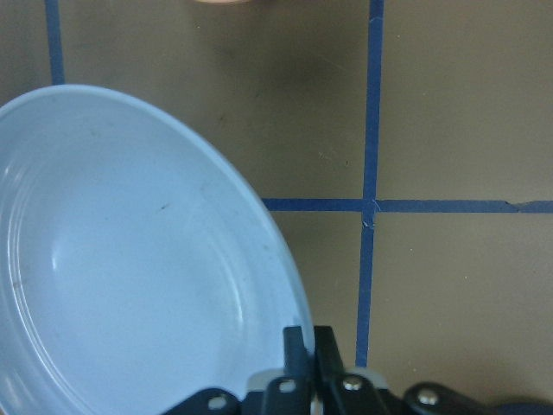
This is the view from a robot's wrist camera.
**Question:** What distance is pixel 359,13 from the camera at?
A: 28.7 cm B: 7.3 cm C: 14.4 cm D: 3.7 cm
**Answer:** A: 28.7 cm

**Question:** From where this photo was taken, how far away is pixel 139,204?
A: 4.3 cm B: 9.1 cm C: 40.1 cm D: 19.1 cm
**Answer:** D: 19.1 cm

**Question:** Where along the depth axis is pixel 227,301, counting from the camera?
A: 11.3 cm B: 19.5 cm C: 58.1 cm D: 33.7 cm
**Answer:** B: 19.5 cm

**Question:** Which is at a greater distance from the camera, pixel 283,196 or pixel 133,178?
A: pixel 133,178 B: pixel 283,196
**Answer:** B: pixel 283,196

**Question:** please estimate depth for pixel 466,209
A: 14.5 cm B: 30.9 cm
**Answer:** B: 30.9 cm

**Question:** For this image, determine the depth of pixel 412,294.
A: 63.5 cm B: 32.4 cm C: 244.2 cm D: 124.5 cm
**Answer:** B: 32.4 cm

